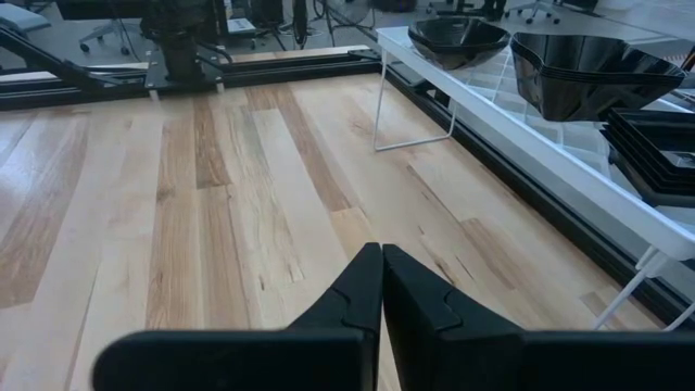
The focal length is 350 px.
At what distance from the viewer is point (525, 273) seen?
332mm

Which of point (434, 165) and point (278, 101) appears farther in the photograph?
point (278, 101)

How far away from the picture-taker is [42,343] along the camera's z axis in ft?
0.862

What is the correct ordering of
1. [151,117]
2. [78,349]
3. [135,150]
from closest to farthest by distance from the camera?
[78,349]
[135,150]
[151,117]

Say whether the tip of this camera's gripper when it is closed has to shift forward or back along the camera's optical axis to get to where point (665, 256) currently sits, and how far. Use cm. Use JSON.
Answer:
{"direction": "forward", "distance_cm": 5.5}

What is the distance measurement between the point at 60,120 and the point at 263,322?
484 millimetres

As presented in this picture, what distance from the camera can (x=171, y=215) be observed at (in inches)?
14.70

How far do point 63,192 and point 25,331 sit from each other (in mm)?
183

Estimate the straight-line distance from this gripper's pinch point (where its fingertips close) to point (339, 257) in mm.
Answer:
233

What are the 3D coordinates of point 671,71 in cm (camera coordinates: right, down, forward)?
(20.9, -8.2, 22.6)

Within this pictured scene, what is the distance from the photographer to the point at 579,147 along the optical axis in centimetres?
21.5

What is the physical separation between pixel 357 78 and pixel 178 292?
0.522 meters

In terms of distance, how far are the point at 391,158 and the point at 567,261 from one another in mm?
234

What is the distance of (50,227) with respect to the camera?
1.163 feet

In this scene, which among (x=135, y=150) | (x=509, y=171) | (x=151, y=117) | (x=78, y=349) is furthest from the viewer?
(x=151, y=117)

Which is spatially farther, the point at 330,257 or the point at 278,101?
the point at 278,101

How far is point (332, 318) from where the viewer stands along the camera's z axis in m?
0.062

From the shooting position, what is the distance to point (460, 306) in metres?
0.067

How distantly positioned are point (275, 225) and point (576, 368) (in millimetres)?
347

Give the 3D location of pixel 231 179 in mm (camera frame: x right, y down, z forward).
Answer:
(-139, -22, 426)

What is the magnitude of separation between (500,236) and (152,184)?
1.299ft

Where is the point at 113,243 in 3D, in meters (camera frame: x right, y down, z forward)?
(-0.227, 0.044, 0.341)

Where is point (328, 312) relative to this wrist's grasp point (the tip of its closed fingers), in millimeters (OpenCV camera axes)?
(-14, 2, -45)

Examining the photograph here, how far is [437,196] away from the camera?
416 millimetres

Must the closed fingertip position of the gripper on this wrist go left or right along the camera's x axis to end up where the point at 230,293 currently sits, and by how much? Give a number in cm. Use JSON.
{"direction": "left", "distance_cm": 11.0}

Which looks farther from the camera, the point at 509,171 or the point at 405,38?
the point at 509,171

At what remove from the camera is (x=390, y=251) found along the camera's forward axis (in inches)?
3.93
